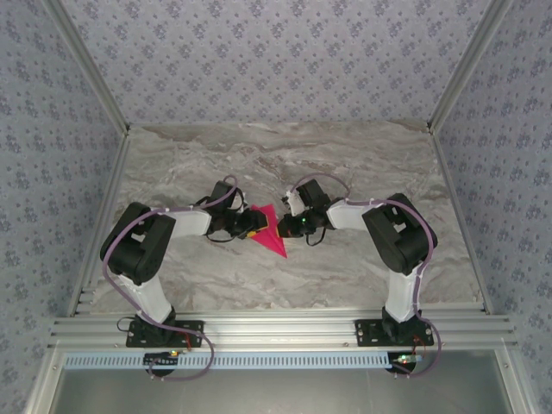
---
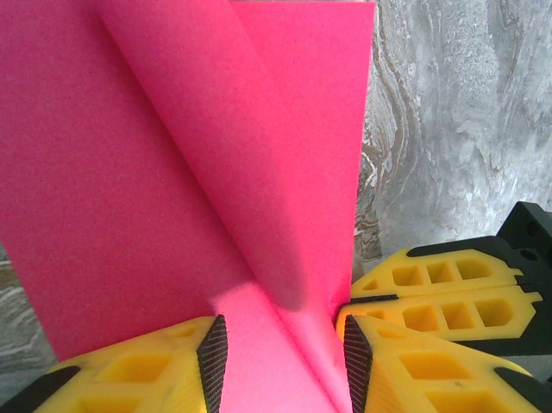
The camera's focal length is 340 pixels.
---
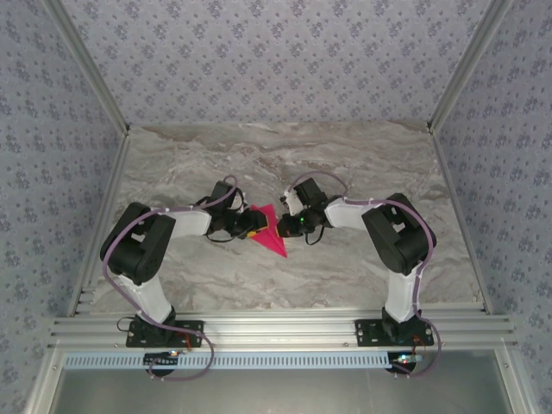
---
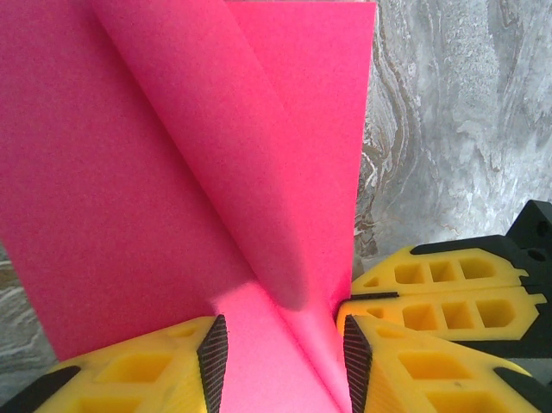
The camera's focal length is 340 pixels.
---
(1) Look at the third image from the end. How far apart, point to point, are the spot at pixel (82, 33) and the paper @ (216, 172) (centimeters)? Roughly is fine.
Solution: Approximately 3 cm
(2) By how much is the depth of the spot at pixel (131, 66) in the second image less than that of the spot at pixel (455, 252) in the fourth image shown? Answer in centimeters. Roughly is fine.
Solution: 7 cm
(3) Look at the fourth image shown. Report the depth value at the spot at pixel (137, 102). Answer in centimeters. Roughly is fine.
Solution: Approximately 6 cm
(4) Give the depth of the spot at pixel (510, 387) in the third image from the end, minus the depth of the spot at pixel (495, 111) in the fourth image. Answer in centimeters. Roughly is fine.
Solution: -17 cm
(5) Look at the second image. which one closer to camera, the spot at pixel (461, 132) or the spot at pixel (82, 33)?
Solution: The spot at pixel (82, 33)
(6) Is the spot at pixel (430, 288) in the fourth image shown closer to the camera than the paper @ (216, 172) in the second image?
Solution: No
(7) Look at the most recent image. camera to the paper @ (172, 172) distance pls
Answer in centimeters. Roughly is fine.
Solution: Approximately 7 cm
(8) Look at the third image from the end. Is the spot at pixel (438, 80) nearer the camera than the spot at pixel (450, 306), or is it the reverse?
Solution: The spot at pixel (450, 306)
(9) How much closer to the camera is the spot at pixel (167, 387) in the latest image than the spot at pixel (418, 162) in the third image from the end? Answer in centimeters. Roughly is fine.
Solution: 11 cm
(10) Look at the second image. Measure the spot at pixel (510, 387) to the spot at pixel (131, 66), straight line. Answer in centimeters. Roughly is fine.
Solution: Approximately 9 cm
